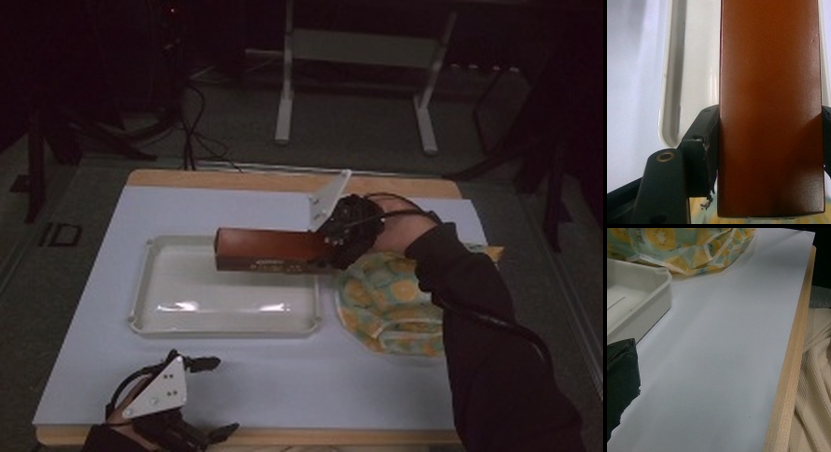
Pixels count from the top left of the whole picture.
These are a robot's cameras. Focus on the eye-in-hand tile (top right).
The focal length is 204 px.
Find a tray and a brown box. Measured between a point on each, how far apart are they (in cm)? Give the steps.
Tray: pixel (674, 83), depth: about 25.1 cm
Brown box: pixel (770, 106), depth: about 8.4 cm
Offset in the image plane: about 10.7 cm
Depth offset = 25.1 - 8.4 = 16.7 cm
Distance = sqrt(offset in the image plane^2 + depth offset^2) = sqrt(10.7^2 + 16.7^2) = 19.8 cm
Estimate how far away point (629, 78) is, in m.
0.247
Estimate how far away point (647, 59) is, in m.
0.255
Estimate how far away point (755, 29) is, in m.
0.089
